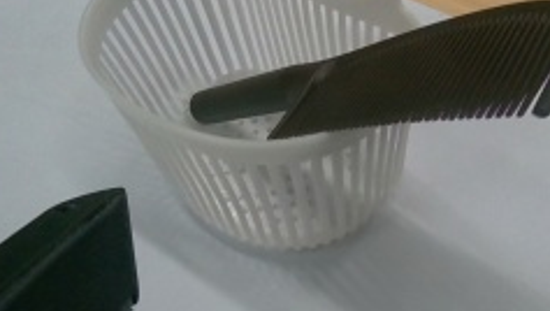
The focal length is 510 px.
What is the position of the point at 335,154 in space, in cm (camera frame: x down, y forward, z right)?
(0.0, 17.2, 2.1)

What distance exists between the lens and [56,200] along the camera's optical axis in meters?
0.286

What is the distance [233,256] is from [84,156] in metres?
0.113

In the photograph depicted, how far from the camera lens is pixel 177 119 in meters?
0.280

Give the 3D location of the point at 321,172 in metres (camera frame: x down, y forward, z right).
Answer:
(0.006, 0.181, 0.017)

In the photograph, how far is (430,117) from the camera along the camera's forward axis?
12.5 centimetres

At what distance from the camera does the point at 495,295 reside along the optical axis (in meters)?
0.212

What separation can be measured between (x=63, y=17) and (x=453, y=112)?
0.333 m

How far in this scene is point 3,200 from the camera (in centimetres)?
29.2

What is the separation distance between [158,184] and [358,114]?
159 mm

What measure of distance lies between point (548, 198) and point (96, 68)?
21.2cm

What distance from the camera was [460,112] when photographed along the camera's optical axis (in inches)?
4.64

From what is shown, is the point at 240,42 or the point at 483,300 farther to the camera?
the point at 240,42

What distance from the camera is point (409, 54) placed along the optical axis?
0.528 ft

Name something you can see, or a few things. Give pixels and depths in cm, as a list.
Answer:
- dark comb (425, 77): 14.2 cm
- white slatted basket (196, 77): 28.8 cm

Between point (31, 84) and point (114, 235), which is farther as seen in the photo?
point (31, 84)

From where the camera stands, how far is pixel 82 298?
7.7 centimetres

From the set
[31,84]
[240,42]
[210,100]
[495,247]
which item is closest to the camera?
[495,247]
